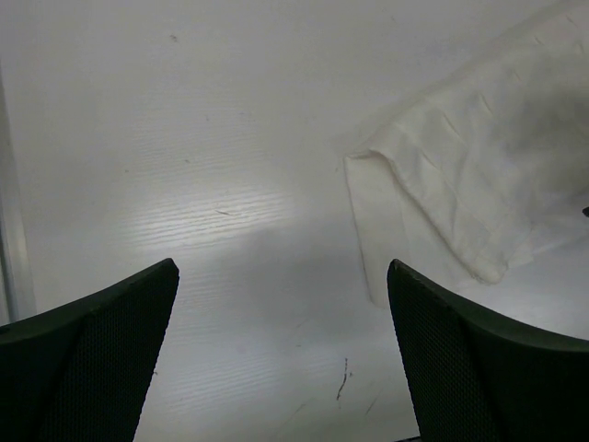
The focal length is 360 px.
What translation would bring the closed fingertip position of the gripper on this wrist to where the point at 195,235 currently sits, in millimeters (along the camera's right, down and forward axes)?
(-85, -7, 182)

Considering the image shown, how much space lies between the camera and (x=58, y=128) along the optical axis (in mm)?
321

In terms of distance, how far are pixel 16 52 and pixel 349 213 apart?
33.4 cm

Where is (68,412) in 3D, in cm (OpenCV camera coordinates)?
(-4.9, 4.1, 7.8)

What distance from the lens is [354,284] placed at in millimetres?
345

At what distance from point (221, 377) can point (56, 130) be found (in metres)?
0.268

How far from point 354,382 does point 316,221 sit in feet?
0.518

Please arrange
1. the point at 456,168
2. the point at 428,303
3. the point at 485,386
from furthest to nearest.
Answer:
1. the point at 456,168
2. the point at 428,303
3. the point at 485,386

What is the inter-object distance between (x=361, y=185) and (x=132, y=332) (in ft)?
0.899

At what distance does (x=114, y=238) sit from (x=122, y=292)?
0.809ft

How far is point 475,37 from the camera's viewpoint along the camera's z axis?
0.362 meters

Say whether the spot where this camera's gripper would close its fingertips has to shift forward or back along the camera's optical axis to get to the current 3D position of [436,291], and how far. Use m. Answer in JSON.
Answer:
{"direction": "back", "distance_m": 0.043}

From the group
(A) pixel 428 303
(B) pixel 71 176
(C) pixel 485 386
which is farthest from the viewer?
(B) pixel 71 176

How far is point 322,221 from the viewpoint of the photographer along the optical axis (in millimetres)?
343

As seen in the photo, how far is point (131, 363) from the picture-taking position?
0.349ft

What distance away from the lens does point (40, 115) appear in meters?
0.320

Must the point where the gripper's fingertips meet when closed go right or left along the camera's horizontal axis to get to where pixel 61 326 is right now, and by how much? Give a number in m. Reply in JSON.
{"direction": "left", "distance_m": 0.046}

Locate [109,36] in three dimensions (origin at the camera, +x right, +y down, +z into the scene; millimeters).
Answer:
(-170, -172, 328)

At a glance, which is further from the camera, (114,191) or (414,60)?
(414,60)

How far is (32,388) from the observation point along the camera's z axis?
0.221ft

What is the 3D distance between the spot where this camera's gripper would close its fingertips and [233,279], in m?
0.194

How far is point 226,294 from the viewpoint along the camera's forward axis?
0.333 meters

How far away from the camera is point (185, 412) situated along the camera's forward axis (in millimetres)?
327

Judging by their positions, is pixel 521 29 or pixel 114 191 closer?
pixel 114 191

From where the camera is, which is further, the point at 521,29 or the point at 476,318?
the point at 521,29

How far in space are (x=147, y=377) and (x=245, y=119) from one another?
265 millimetres

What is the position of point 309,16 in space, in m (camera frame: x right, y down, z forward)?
(0.015, -0.201, 0.347)
